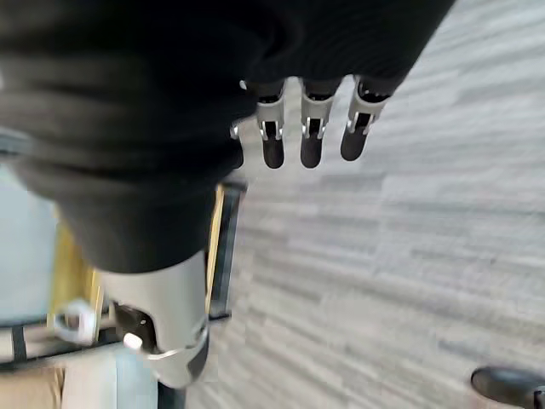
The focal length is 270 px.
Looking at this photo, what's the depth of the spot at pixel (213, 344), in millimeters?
1107 mm
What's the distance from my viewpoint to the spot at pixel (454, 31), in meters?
0.608 m
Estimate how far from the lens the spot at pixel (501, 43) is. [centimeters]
54.4 cm
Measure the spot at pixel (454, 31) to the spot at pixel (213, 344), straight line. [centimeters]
125.6 cm
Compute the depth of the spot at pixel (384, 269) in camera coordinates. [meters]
0.665 m
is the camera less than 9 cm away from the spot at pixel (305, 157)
no
